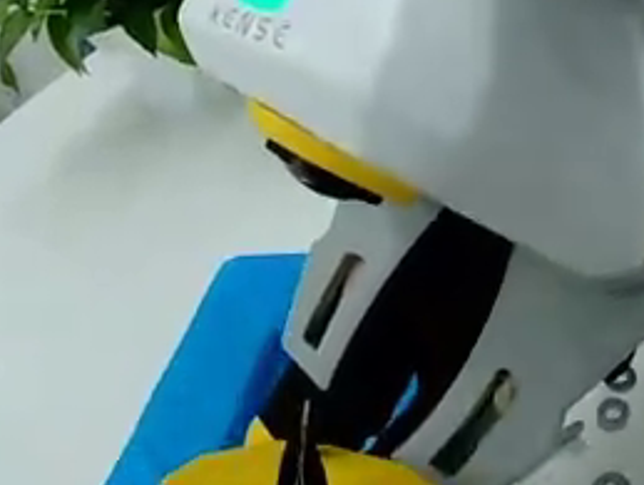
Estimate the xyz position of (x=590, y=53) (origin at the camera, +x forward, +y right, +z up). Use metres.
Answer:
(0.044, 0.027, 0.018)

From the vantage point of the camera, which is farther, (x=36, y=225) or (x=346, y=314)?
(x=36, y=225)

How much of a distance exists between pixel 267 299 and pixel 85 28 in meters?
0.363

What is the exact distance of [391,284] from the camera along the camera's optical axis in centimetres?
11.7

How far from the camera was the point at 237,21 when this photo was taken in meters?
0.054

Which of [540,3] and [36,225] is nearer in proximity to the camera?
[540,3]

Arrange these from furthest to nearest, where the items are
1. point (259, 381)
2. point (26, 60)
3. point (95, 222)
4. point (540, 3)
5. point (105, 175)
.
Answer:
point (26, 60), point (105, 175), point (95, 222), point (259, 381), point (540, 3)

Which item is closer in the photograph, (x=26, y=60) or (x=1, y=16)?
(x=1, y=16)

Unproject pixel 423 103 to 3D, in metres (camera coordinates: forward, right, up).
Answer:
(0.044, 0.009, 0.012)

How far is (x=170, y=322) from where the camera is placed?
1.069 ft

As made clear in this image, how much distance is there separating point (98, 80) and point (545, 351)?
92.1 cm

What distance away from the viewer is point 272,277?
0.866ft

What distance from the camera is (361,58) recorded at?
45 mm

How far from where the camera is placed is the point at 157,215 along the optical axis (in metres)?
0.429

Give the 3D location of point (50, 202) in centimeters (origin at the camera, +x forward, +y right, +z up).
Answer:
(51.3, -29.4, 3.8)

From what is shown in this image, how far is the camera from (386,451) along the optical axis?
0.380ft

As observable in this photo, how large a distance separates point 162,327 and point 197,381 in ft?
0.340

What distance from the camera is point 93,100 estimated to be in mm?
759

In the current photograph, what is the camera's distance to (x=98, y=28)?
0.446 m

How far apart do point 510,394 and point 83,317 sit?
331mm

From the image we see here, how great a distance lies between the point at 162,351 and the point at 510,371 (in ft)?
0.830

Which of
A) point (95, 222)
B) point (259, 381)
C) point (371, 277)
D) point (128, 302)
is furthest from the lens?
point (95, 222)
